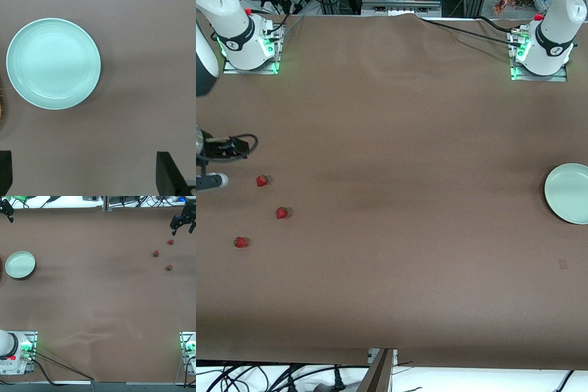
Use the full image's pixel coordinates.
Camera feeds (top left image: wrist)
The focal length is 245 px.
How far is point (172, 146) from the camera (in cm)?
58.9
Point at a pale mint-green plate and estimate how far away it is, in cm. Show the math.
Location: (53, 63)
Endpoints: (19, 30), (86, 97)
Span in pixels = sqrt((86 - 19)^2 + (97 - 30)^2) = 95 px
True span: about 19.8 cm
Depth = focal length * true span / span in pixels = 245 * 19.8 / 95 = 51.1 cm
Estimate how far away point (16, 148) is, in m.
0.582
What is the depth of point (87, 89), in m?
0.533
